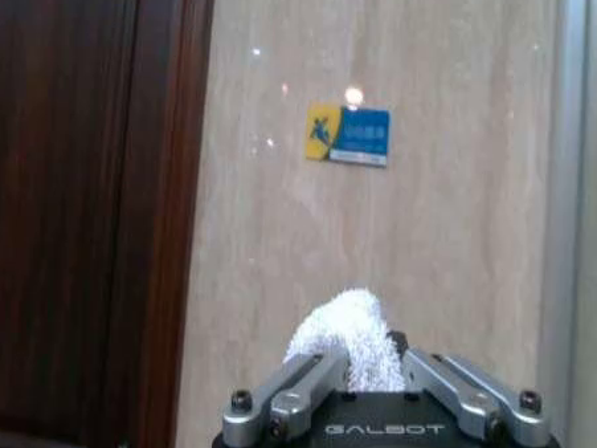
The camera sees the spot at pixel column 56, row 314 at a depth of 81.7 cm.
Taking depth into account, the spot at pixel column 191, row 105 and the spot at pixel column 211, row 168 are 7.5 cm apart.
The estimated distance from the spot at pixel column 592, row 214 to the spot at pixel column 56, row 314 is 86.9 cm.
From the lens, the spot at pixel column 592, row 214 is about 52.7 cm away.
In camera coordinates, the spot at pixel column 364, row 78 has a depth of 62.2 cm.
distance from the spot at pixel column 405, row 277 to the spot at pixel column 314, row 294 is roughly 13.2 cm
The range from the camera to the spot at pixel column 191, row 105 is 65.4 cm.
